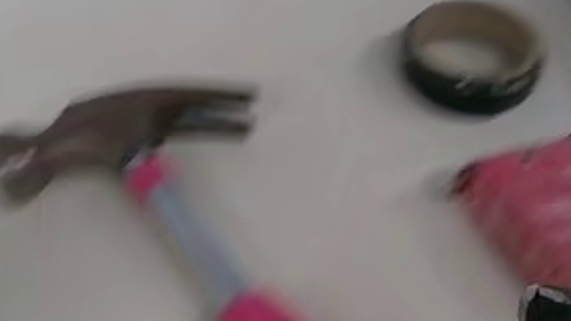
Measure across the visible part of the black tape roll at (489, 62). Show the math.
Physical size: about 3.8 cm
Edge pixels: (404, 34), (538, 78)
Size in the image = sqrt((538 - 404)^2 + (78 - 34)^2) = 141 px
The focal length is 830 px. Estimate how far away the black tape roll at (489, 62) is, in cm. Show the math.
Distance = focal length * physical size / size in the image = 830 * 3.8 / 141 = 22.4 cm
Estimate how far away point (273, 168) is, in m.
0.215
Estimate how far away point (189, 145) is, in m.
0.220
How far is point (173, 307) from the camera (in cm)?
18.7
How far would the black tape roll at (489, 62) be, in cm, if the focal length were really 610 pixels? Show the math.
Distance = focal length * physical size / size in the image = 610 * 3.8 / 141 = 16.4 cm
